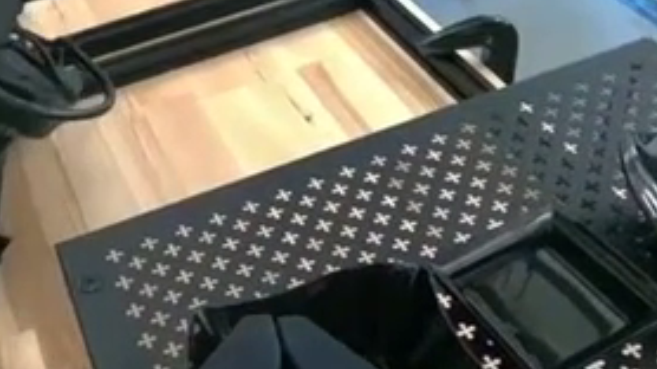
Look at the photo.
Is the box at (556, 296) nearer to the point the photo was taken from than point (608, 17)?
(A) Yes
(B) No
A
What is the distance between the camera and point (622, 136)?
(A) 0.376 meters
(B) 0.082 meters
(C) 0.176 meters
A
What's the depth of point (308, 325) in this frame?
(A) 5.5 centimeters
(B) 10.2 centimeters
B
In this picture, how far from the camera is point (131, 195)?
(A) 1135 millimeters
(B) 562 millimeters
B
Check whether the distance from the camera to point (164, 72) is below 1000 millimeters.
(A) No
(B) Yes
B
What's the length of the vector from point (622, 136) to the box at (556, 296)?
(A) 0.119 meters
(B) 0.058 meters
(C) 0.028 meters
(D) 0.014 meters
A
